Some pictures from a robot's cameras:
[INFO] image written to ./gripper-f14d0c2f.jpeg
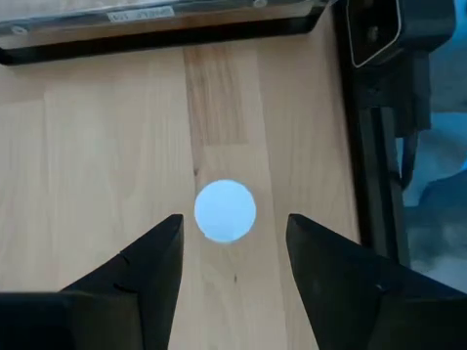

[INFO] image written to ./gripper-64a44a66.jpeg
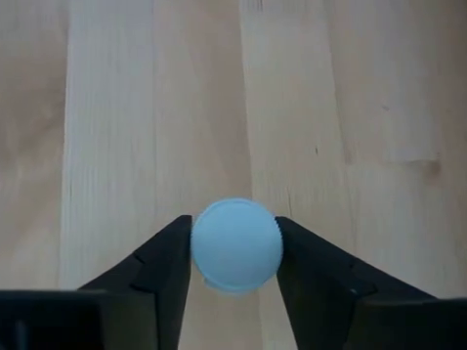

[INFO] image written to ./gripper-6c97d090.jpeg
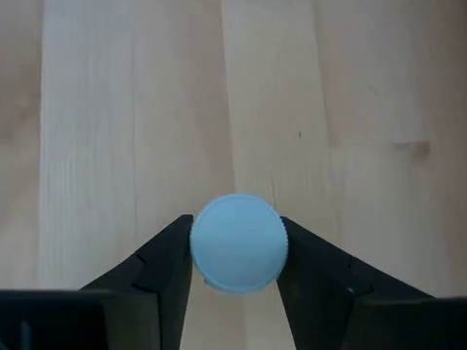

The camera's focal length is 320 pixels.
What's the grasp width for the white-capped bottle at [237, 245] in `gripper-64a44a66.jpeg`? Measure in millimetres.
26
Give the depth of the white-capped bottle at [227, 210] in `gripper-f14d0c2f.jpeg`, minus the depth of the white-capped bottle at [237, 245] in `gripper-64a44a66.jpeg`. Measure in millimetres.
45
